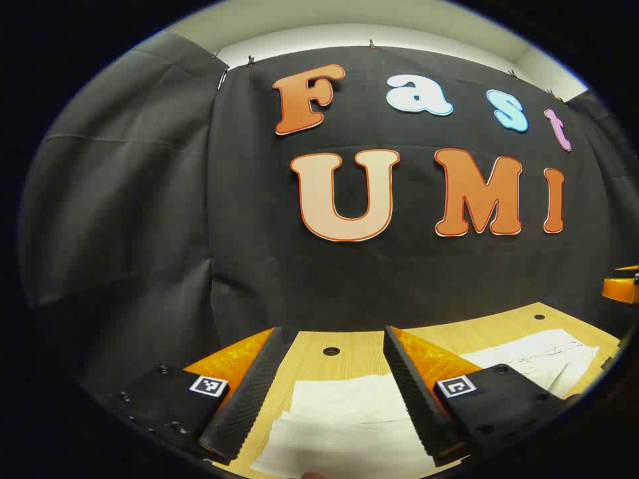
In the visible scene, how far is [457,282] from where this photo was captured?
60.9 centimetres

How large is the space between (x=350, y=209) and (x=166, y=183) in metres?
0.561

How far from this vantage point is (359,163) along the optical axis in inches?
23.61

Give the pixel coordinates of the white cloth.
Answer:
(347, 426)

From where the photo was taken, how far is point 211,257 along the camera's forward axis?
0.627m

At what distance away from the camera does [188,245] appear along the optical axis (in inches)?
21.84

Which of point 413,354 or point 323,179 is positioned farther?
point 323,179

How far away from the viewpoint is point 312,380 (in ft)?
1.492

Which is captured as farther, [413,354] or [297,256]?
[297,256]

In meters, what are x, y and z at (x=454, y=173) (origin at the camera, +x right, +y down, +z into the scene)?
(0.427, -0.243, 0.554)

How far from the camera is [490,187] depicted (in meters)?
0.536

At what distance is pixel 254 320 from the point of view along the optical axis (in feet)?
2.206

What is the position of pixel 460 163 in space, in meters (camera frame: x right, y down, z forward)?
(0.455, -0.289, 0.544)

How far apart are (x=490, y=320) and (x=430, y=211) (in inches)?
22.74

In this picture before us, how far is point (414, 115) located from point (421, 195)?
0.323 m

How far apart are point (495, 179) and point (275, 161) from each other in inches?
30.17

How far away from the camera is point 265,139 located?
63.7 cm

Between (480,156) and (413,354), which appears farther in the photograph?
(480,156)
